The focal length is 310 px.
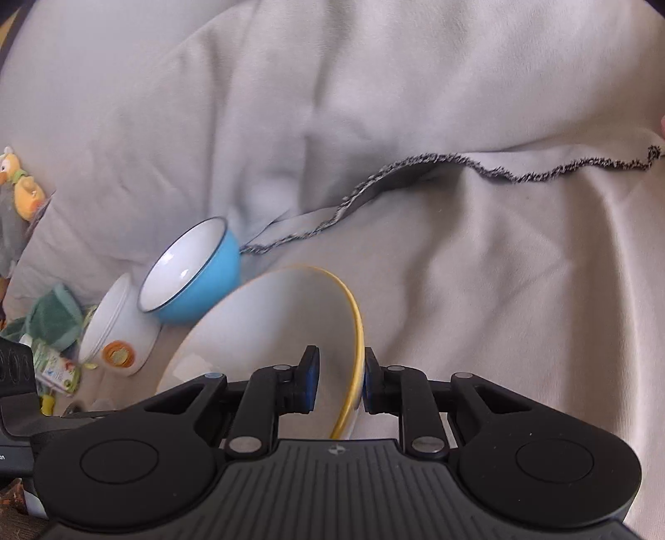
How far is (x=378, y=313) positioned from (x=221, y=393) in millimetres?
165

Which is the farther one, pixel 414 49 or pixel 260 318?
pixel 414 49

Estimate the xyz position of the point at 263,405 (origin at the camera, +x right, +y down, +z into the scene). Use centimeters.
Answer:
(-1.9, 3.2, 7.2)

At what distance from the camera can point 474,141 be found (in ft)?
0.947

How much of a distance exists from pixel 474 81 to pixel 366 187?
0.164 meters

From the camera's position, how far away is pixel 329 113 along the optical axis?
273mm

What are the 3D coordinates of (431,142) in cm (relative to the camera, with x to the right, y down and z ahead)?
(9.7, -14.0, 29.0)

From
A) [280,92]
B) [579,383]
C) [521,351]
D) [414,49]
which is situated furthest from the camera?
[280,92]

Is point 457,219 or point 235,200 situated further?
point 235,200

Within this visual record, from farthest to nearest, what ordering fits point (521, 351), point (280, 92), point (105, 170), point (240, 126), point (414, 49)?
point (105, 170), point (240, 126), point (280, 92), point (414, 49), point (521, 351)

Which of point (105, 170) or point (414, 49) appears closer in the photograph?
point (414, 49)

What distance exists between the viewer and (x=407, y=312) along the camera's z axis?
21.9 cm

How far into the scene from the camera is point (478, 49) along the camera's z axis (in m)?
0.218

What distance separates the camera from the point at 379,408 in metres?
0.093

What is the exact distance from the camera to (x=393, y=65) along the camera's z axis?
243 millimetres

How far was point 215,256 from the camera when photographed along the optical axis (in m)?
0.290

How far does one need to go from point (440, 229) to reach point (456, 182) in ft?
0.182

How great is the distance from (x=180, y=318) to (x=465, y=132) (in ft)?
1.184

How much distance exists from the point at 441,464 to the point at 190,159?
0.396m

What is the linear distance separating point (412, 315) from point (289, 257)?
168mm

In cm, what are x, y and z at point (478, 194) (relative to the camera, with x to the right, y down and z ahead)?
(12.9, -7.7, 25.8)

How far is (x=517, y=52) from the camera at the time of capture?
20.9 cm

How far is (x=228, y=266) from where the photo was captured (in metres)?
0.314
